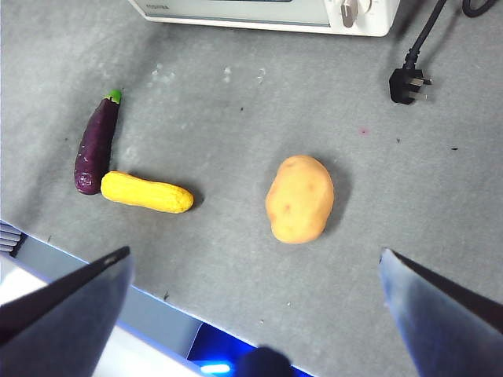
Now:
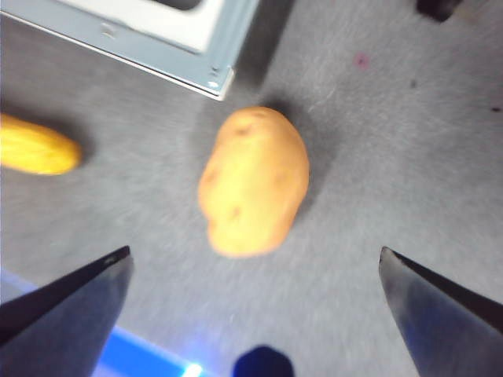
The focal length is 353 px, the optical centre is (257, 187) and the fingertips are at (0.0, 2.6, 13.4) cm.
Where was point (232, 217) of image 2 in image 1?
[285, 211]
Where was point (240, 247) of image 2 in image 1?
[291, 230]
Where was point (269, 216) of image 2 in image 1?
[307, 209]
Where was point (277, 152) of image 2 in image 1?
[310, 172]
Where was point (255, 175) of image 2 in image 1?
[297, 184]
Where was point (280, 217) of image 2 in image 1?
[314, 210]
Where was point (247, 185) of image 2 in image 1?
[293, 190]
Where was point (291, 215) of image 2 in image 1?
[322, 214]
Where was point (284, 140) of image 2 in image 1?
[315, 167]
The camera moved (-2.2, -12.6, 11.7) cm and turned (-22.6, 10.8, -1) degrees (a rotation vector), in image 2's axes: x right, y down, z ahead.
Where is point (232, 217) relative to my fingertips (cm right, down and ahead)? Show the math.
Same point in image 1: (285, 211)
Lens distortion: small
Without the rotation = (285, 211) rotated by (22.6, -10.8, 1) degrees = (218, 67)
Shift in y = 67 - 217 = -150 px
Pixels from centre = 67 - 187 = -120 px
Depth = (focal length · move down - pixels from centre · move ahead) / shift = (353 · (-12.6) - (-120) · 11.7) / (-150) = (-4447.8 - (-1404)) / (-150) = -3043.8 / (-150) = 20.3 cm
Right of the camera = (x - centre x) · depth / focal length = (232 - 257) · 20.3 / 353 = -1.4 cm
Down from the camera = (y - centre y) · depth / focal length = (217 - 187) · 20.3 / 353 = 1.7 cm
From the fingertips = (right, down, depth) - fingertips = (-1.4, 1.7, 20.3) - (0.0, 2.6, 13.4) = (-1.4, -0.9, 6.9) cm
Would closing now pinch that exact spot? no
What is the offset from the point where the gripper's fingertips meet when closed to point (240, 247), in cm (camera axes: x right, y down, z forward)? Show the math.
Same point in image 1: (291, 230)
Lens distortion: small
Without the rotation = (291, 230) rotated by (22.6, -10.8, 1) degrees = (224, 88)
Shift in y = 88 - 247 = -159 px
Pixels from centre = 88 - 187 = -99 px
Depth = (focal length · move down - pixels from centre · move ahead) / shift = (353 · (-12.6) - (-99) · 11.7) / (-159) = (-4447.8 - (-1158.3)) / (-159) = -3289.5 / (-159) = 20.7 cm
Right of the camera = (x - centre x) · depth / focal length = (240 - 257) · 20.7 / 353 = -1.0 cm
Down from the camera = (y - centre y) · depth / focal length = (247 - 187) · 20.7 / 353 = 3.5 cm
From the fingertips = (right, down, depth) - fingertips = (-1.0, 3.5, 20.7) - (0.0, 2.6, 13.4) = (-1.0, 0.9, 7.3) cm
Would closing now pinch that exact spot? no
